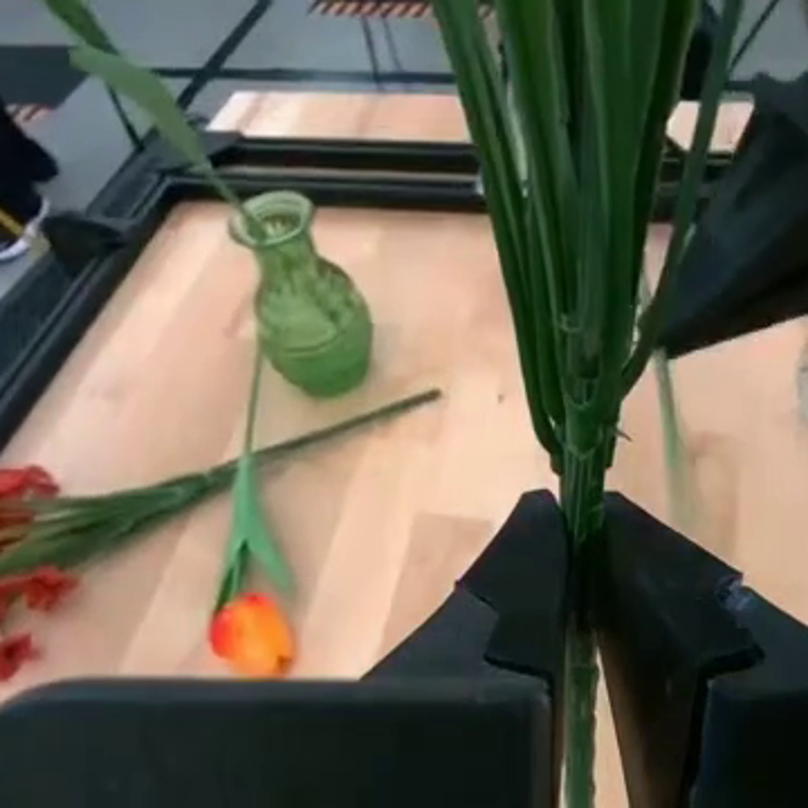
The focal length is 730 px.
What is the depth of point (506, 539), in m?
0.086
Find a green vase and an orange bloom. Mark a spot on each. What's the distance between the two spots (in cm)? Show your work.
Green vase: at (310, 310), depth ~ 44.9 cm
Orange bloom: at (252, 638), depth ~ 37.3 cm
Offset in the image plane ~ 17.9 cm
Depth offset = 44.9 - 37.3 = 7.6 cm
Distance = sqrt(offset in the image plane**2 + depth offset**2) = sqrt(17.9**2 + 7.6**2) = 19.4 cm
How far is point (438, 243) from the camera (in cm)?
59.4
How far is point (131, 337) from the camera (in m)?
0.552
